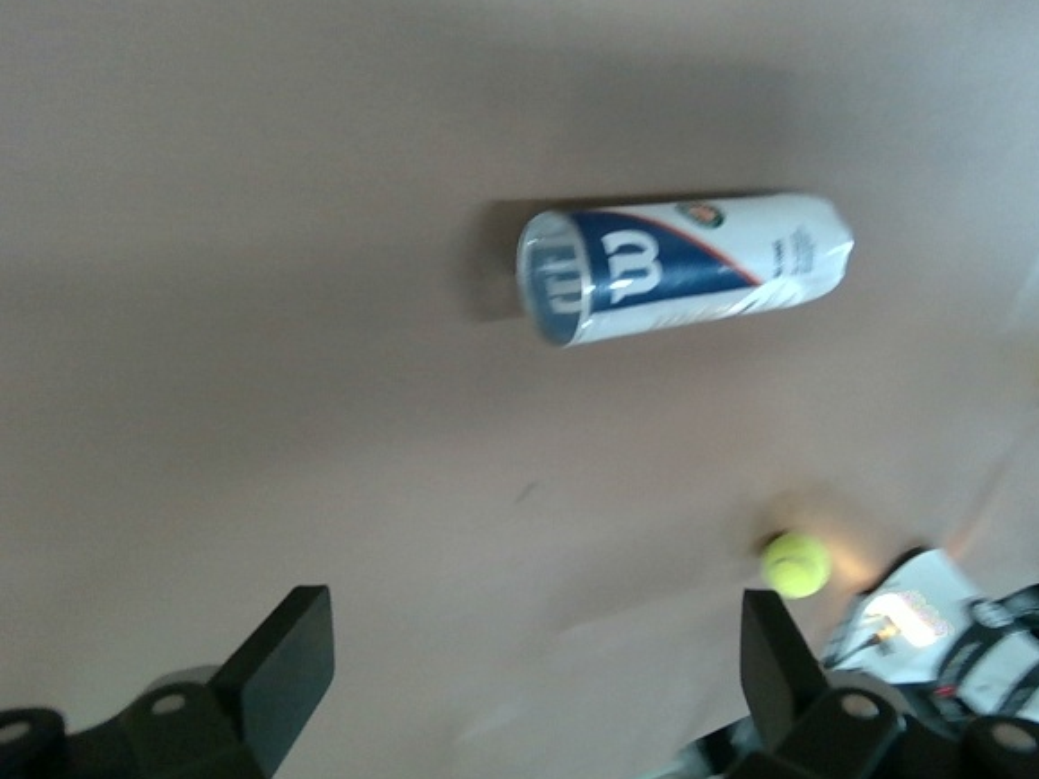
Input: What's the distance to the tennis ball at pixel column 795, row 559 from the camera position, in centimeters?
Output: 72.9 cm.
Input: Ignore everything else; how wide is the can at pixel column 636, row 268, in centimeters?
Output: 7.3 cm.
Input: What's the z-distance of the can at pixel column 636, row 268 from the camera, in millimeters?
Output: 373 mm.
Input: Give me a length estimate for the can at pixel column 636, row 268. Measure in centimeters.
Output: 21.6 cm.
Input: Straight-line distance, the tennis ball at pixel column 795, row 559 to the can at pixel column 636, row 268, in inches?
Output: 18.9 in.
